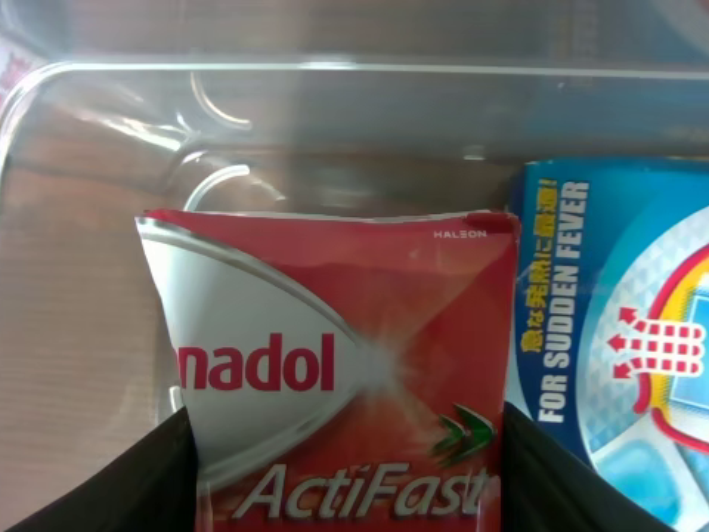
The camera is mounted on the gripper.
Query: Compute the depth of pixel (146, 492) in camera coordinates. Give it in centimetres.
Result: roughly 6.4 centimeters
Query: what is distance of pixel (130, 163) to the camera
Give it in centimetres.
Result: roughly 16.6 centimeters
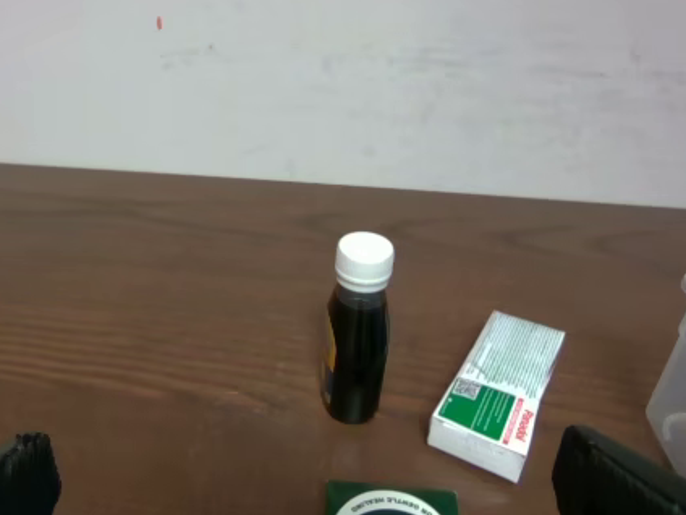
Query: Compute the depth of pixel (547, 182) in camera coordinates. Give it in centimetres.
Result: roughly 61.4 centimeters
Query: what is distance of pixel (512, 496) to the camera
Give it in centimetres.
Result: roughly 28.3 centimeters
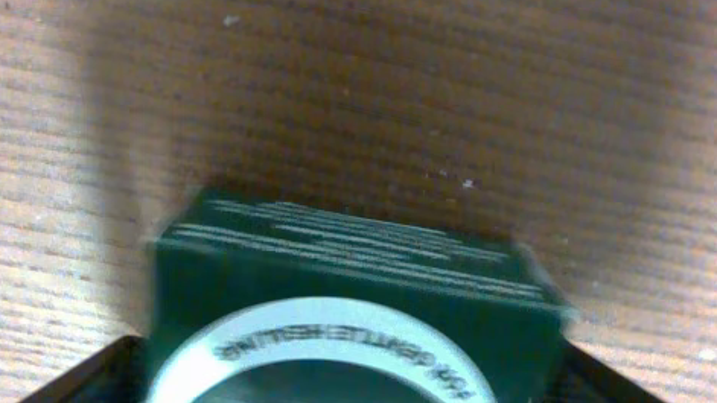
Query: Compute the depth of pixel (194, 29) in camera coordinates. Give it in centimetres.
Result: roughly 8.2 centimeters
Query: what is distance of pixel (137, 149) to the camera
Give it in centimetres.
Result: roughly 8.8 centimeters
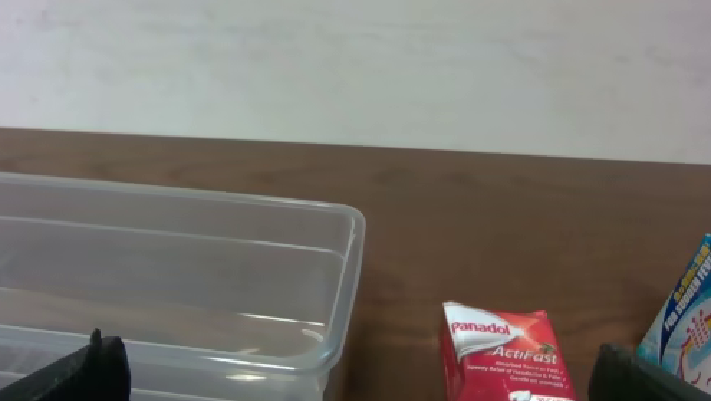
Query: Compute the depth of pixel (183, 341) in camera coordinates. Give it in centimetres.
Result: roughly 31.8 centimeters
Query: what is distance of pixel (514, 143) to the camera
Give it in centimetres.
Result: roughly 59.4 centimeters
